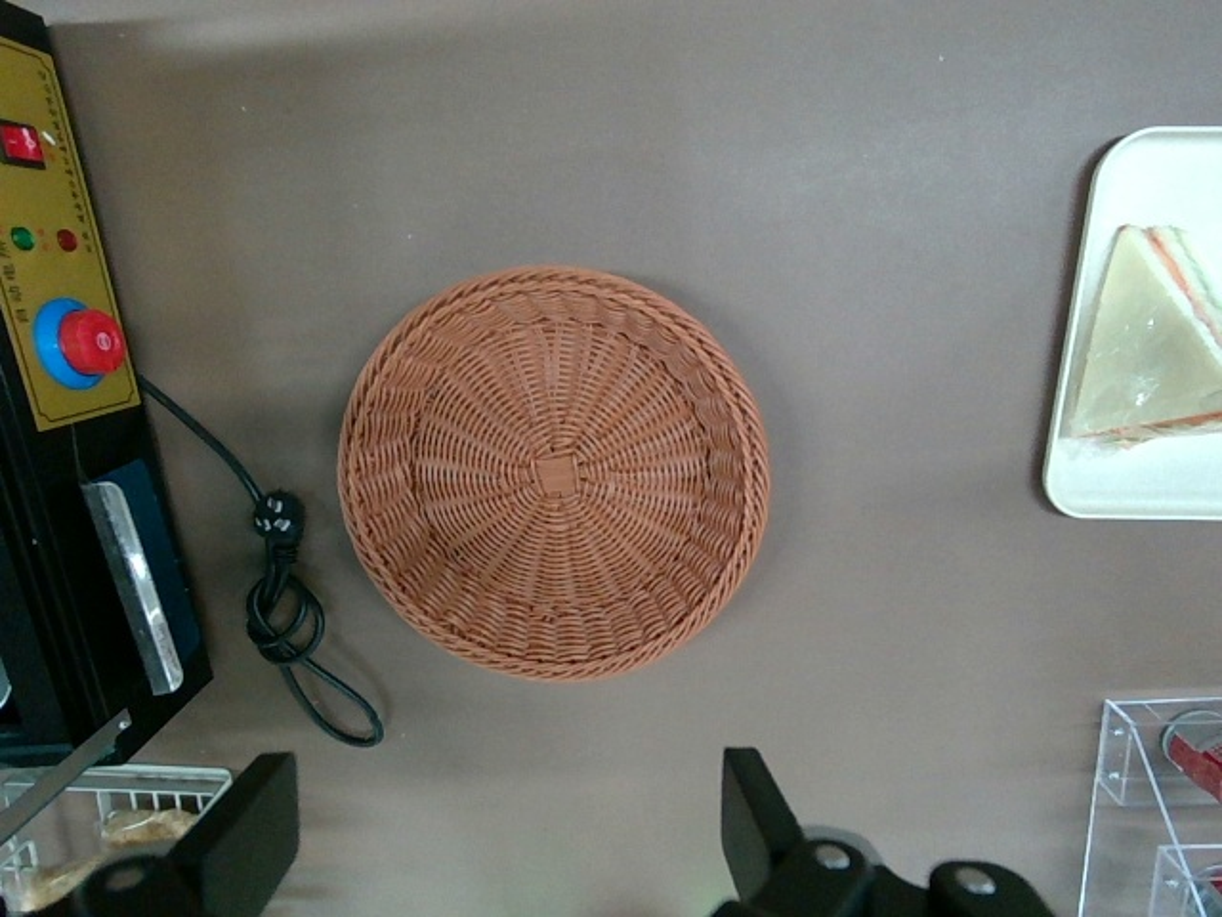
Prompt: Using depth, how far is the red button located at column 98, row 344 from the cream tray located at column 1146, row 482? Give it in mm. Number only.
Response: 732

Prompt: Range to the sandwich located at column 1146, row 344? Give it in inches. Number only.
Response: 18.8

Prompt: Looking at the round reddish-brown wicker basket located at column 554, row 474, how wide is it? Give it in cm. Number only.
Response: 29.0

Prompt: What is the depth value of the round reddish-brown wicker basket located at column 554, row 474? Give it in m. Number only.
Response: 0.542

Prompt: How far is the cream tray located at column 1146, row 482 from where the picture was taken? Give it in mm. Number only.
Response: 541

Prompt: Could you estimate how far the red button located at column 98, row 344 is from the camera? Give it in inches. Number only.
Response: 18.6

